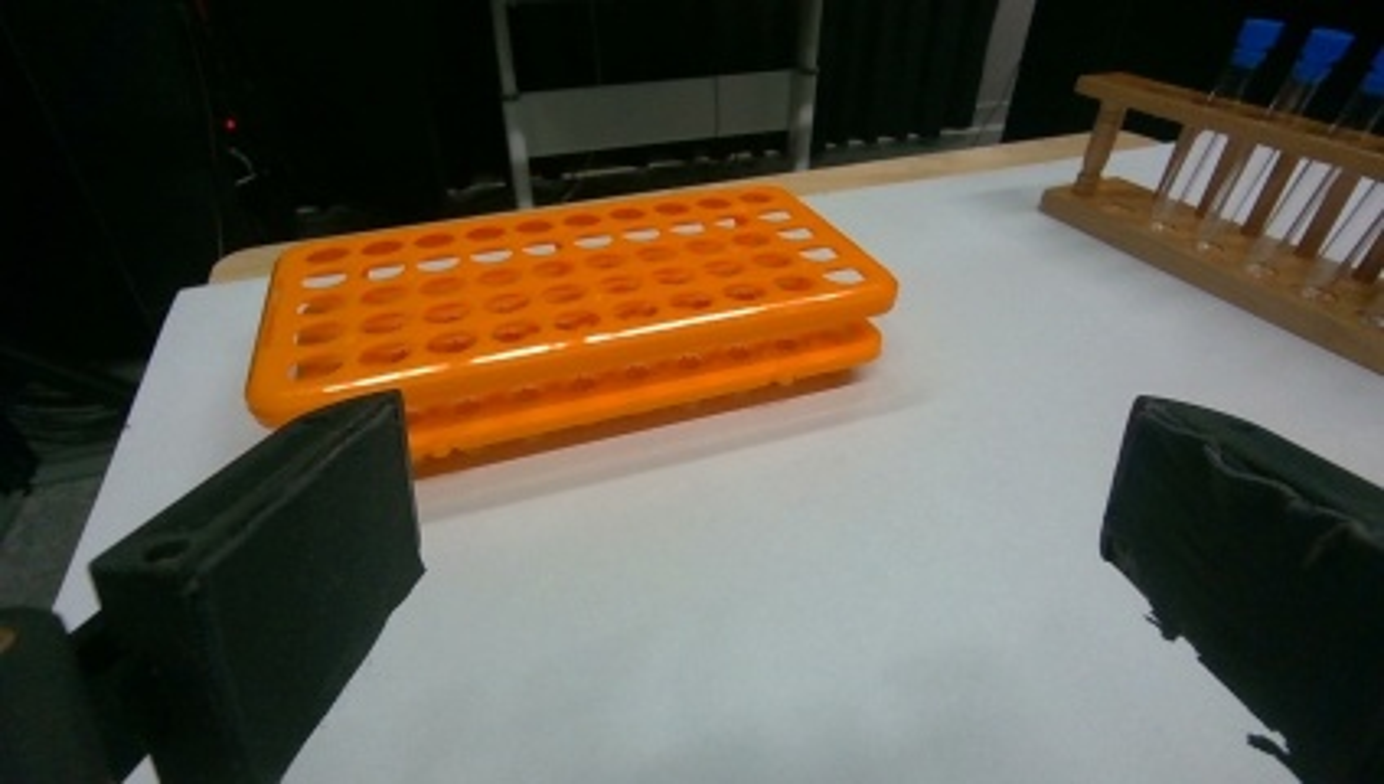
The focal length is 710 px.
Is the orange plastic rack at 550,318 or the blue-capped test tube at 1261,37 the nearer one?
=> the orange plastic rack
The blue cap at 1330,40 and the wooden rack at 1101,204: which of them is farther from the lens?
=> the wooden rack
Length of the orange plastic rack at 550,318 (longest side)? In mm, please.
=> approximately 240 millimeters
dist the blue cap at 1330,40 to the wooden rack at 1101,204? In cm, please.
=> approximately 13.2 centimeters
